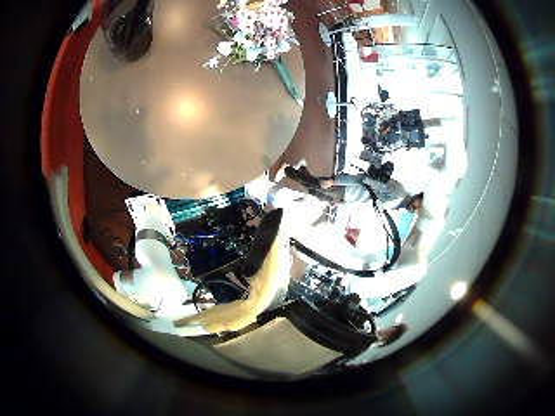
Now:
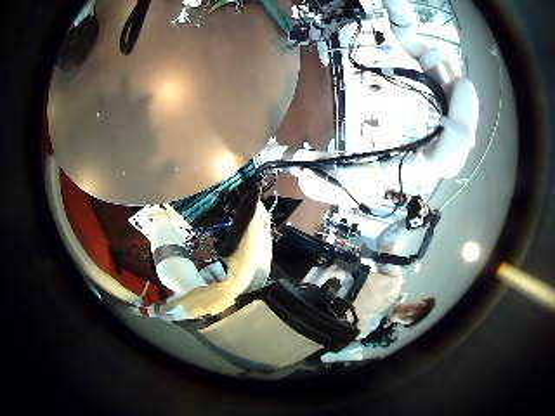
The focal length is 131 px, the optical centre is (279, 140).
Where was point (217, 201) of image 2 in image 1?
[203, 215]
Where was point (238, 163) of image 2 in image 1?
[230, 186]
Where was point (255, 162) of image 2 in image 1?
[246, 191]
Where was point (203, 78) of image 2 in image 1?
[221, 115]
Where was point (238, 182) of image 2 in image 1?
[226, 204]
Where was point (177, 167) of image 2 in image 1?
[183, 173]
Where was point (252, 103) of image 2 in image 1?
[253, 141]
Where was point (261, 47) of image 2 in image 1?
[269, 99]
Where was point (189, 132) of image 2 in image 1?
[200, 151]
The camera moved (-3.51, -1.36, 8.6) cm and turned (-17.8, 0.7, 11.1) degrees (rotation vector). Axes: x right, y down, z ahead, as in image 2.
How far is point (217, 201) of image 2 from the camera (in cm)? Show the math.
Same point in image 1: (203, 215)
Lens distortion: too large to triangulate
Depth by eye ≈ 39.6 cm
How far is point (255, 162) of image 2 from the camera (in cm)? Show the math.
Same point in image 1: (246, 191)
Lens distortion: small
Without the rotation = (246, 191) rotated by (17.8, -0.7, -11.1) degrees = (253, 153)
Parallax in y = 153 − 162 = -9 px, too small to triangulate
Depth by eye ≈ 50.0 cm
